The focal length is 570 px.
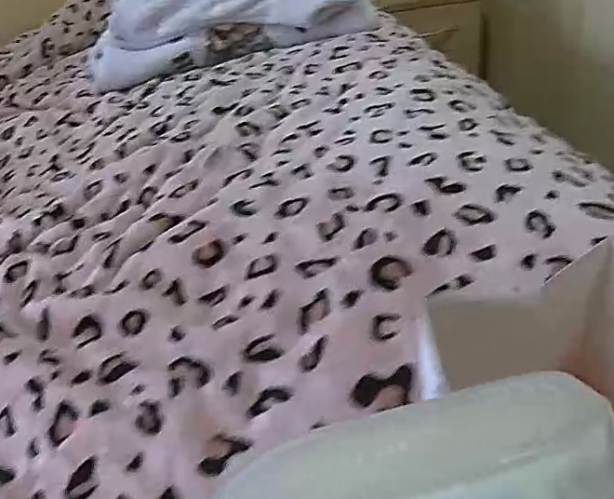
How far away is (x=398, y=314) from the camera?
1.391ft

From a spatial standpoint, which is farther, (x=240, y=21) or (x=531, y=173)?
(x=240, y=21)

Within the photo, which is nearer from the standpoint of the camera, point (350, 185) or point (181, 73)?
point (350, 185)

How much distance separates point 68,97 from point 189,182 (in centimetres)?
49.2

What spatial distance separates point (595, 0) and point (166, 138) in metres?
0.982

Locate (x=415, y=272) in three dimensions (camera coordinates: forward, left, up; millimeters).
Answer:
(455, -87, -18)

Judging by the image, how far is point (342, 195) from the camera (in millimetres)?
572

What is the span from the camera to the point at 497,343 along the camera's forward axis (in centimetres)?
23.0

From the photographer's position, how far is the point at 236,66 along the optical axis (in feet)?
3.115

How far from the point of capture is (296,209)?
562mm

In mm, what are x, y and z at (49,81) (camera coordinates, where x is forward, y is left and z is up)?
(1054, 537, 350)

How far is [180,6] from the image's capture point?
0.941 meters

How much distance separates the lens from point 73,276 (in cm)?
56.1

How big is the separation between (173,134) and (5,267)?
0.293 m

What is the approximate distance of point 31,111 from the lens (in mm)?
933

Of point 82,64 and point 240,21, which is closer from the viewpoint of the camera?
point 240,21

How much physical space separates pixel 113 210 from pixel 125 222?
49 mm
